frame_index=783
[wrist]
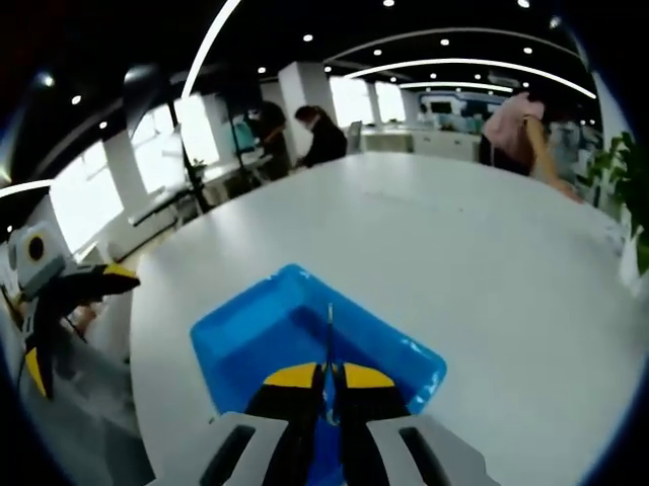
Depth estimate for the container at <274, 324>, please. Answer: About 21.3cm.
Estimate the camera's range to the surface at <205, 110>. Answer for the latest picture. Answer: About 267.6cm.
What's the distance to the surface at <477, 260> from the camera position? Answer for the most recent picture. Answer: About 23.9cm.
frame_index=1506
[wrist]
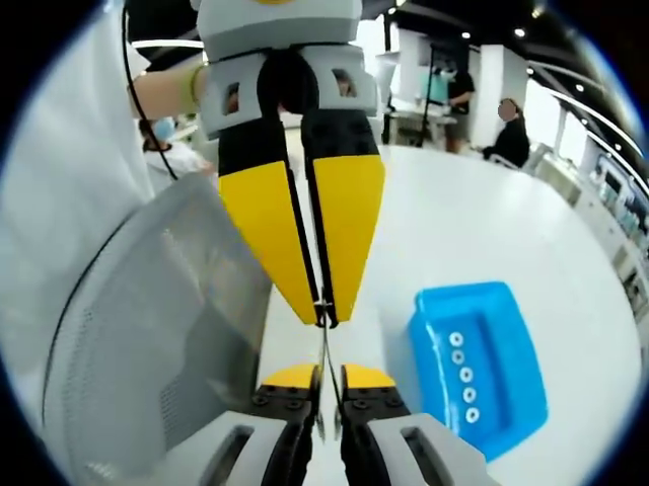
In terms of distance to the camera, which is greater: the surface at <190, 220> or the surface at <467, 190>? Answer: The surface at <467, 190>.
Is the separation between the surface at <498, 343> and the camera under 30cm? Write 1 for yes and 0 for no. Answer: 1
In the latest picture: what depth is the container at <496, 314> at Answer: About 18.2cm.
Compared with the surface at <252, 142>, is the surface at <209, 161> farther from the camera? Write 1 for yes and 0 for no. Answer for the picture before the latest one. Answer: 1
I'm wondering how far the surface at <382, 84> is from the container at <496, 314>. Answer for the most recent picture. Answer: About 75.4cm.
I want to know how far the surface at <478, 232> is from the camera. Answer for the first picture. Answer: About 29.0cm.
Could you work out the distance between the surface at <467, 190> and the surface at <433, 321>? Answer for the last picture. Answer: About 39.6cm.
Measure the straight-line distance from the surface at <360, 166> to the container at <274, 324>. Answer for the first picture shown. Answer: About 71.4cm.
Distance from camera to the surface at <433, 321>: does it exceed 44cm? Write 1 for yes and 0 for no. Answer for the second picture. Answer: 0
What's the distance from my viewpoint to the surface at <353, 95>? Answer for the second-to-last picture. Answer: About 386.3cm.
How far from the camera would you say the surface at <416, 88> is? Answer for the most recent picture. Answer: About 254.6cm.
